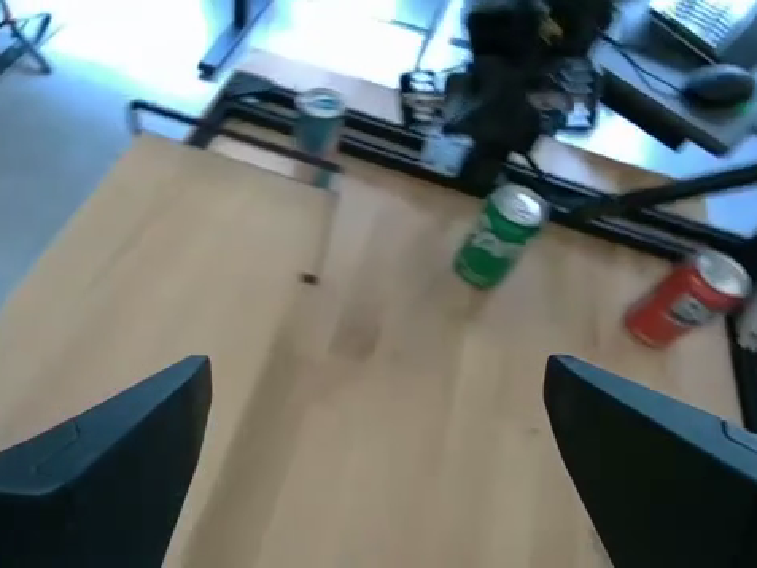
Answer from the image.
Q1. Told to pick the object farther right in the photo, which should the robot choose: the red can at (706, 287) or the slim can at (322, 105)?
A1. The red can

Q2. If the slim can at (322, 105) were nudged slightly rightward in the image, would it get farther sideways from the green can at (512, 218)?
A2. No

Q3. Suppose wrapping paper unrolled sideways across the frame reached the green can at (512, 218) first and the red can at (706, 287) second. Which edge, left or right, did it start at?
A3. Left

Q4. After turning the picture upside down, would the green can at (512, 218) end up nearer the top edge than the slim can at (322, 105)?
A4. Yes

